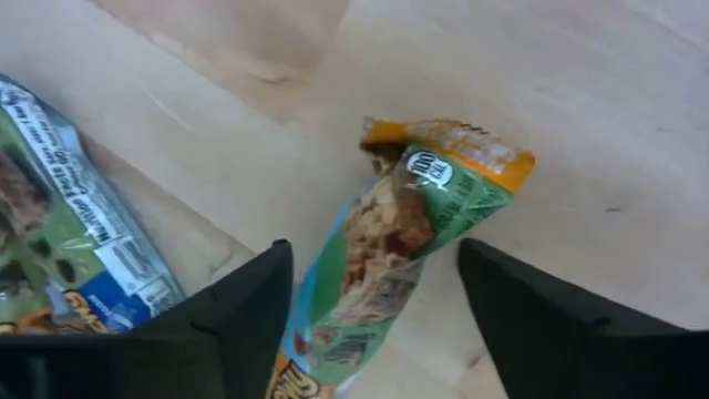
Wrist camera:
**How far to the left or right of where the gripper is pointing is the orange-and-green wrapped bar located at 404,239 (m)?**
right by 0.001

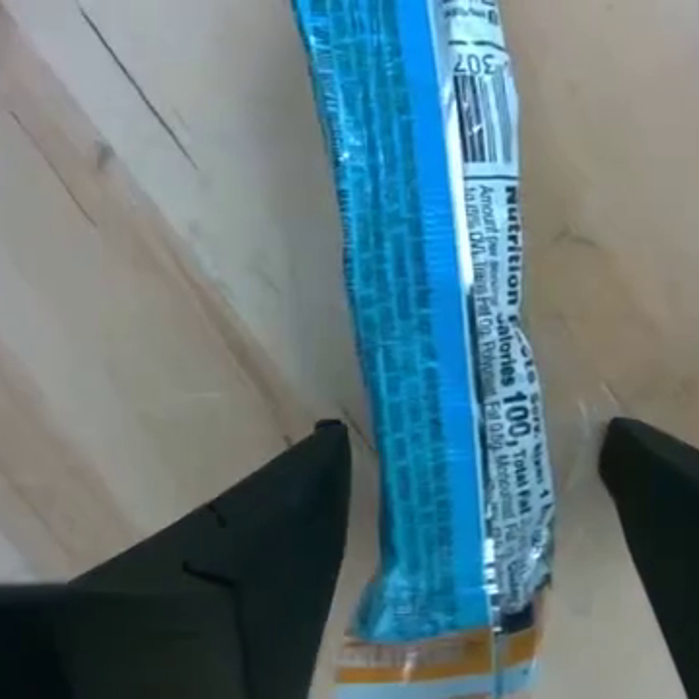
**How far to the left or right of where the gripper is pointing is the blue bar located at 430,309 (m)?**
left by 0.012

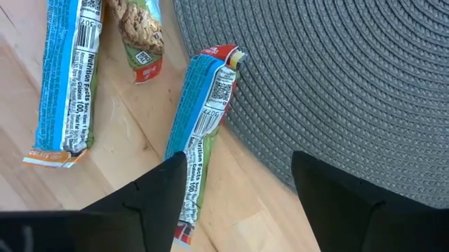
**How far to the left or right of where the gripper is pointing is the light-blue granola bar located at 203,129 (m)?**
left by 0.023

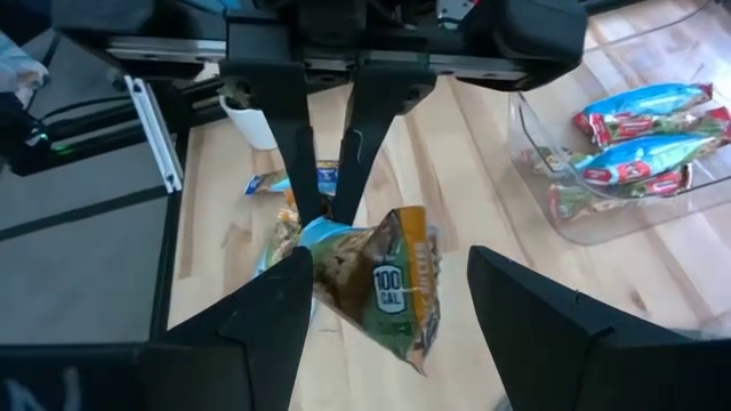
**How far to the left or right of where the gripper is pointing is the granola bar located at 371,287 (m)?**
left by 0.009

